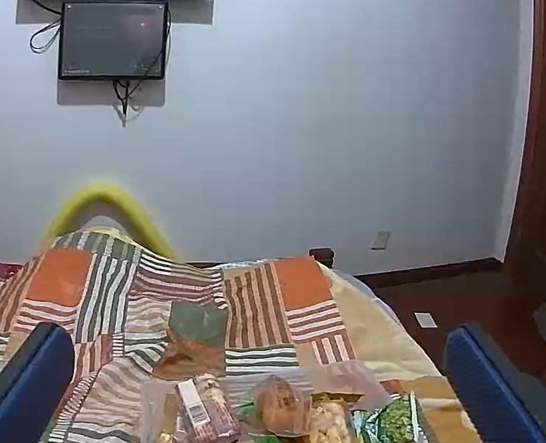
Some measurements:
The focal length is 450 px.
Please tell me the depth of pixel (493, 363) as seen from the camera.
About 0.09 meters.
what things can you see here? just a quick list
bed with a patchwork cover, food packets, wall-mounted screen, yellow curved tube, wall socket, gripper fingers
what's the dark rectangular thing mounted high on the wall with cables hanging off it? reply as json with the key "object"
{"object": "screen"}
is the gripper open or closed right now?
it's open, with the two blue fingers wide apart.
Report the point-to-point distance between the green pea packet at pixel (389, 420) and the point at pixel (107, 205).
About 1.51 meters.
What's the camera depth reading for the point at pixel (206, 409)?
About 0.38 meters.
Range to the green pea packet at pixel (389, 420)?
About 0.38 meters.
